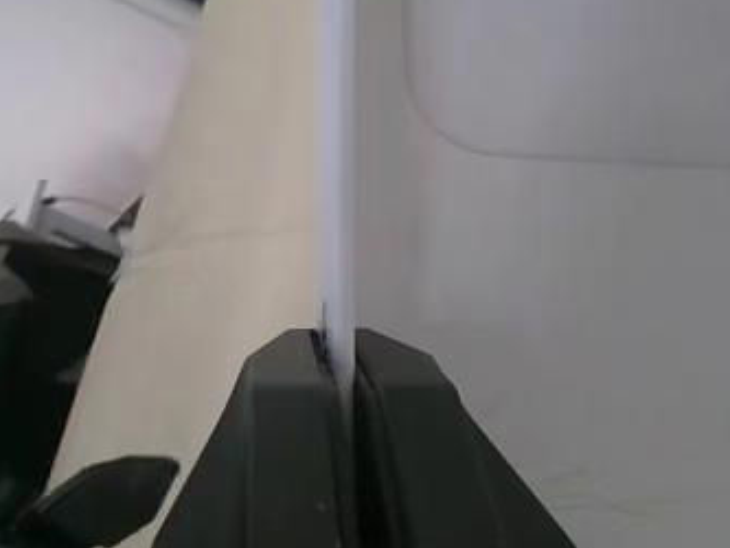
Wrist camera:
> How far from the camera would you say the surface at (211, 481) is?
69 millimeters
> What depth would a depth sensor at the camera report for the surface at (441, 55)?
153 millimeters
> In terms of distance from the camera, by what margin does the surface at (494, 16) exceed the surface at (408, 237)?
22 millimeters
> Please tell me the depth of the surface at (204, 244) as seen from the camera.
534 millimeters
